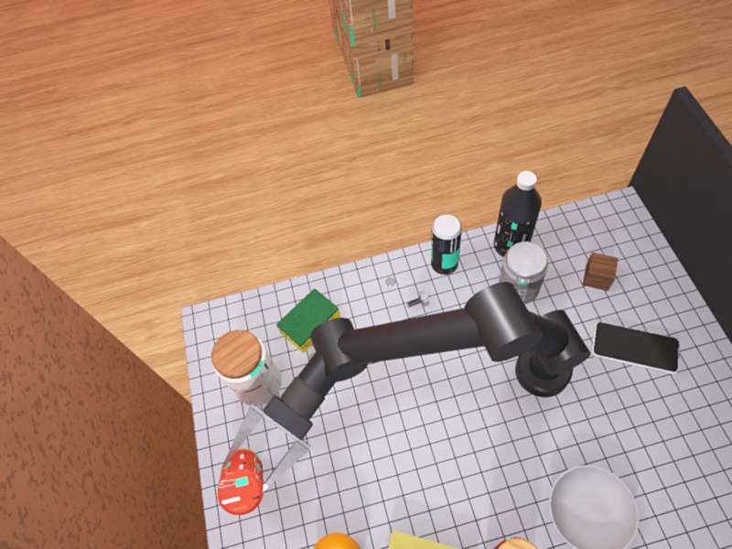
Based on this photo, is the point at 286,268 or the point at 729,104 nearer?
the point at 286,268

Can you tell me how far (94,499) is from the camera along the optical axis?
3.091 ft

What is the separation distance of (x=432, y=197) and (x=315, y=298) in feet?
3.682

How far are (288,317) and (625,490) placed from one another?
619 mm

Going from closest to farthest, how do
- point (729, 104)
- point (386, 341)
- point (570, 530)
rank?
point (386, 341) → point (570, 530) → point (729, 104)

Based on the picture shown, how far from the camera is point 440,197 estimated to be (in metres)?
2.118

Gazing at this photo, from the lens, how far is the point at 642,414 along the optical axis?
98.2 cm

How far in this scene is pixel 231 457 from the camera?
890 millimetres

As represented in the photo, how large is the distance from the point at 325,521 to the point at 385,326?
343 millimetres

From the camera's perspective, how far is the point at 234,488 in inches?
32.65

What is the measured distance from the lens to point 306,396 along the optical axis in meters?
0.889

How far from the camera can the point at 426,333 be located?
0.793 metres

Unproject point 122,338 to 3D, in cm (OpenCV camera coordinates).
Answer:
(-80.3, 20.9, 194.8)

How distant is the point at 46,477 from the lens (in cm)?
82.5

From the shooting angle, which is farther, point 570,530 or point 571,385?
point 571,385

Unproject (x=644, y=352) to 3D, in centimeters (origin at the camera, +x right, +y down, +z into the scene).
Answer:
(48.2, 13.5, 102.4)

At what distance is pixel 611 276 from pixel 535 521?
1.445ft

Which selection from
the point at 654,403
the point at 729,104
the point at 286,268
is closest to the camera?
the point at 654,403

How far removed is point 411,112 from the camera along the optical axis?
7.648 ft

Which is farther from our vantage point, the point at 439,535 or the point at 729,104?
the point at 729,104

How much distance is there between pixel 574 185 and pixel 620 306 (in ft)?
3.659

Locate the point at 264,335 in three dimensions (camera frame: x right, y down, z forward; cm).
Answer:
(-19.0, 11.4, 111.1)

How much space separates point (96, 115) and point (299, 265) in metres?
1.185
